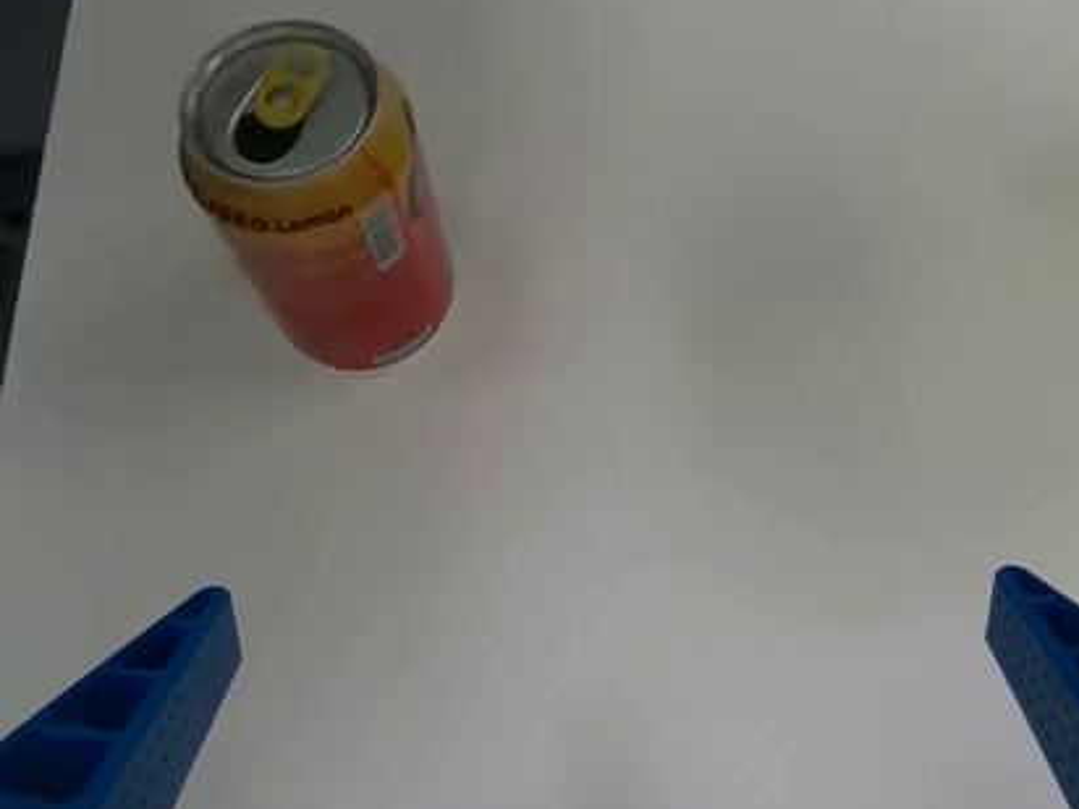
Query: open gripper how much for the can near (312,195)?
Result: 62 mm
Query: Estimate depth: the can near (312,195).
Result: 273 mm
